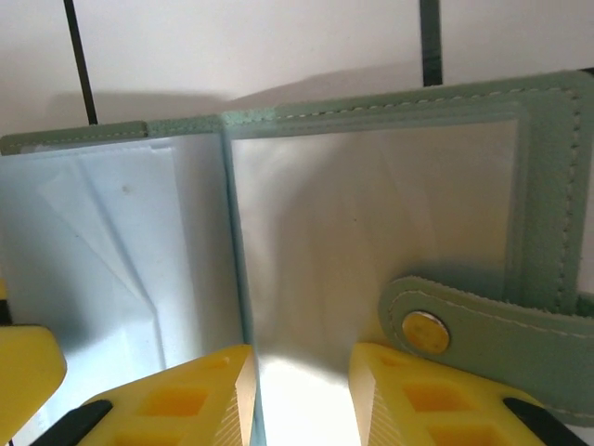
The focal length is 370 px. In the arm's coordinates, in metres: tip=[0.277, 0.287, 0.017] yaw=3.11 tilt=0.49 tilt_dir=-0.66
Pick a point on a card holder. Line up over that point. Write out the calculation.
Card holder: pixel (548, 167)
Where the gripper would land: (305, 362)
Gap right in the picture: about 0.048 m
Gap up in the picture: about 0.048 m
Picture right, in the arm's axes = (cos(yaw), sin(yaw)) = (cos(3.11), sin(3.11)) = (-1.000, 0.032)
Picture up, in the arm's axes = (-sin(yaw), cos(yaw)) = (-0.032, -1.000)
Move = gap right * picture right + gap up * picture up = 0.048 * (-1.000, 0.032) + 0.048 * (-0.032, -1.000) = (-0.050, -0.046) m
Goal = tip + move = (0.277, 0.287) + (-0.050, -0.046) = (0.227, 0.241) m
Distance to move = sqrt((-0.050)^2 + (-0.046)^2) = 0.068 m
Lined up already (within 0.02 m)? 0.068 >= 0.02, so no
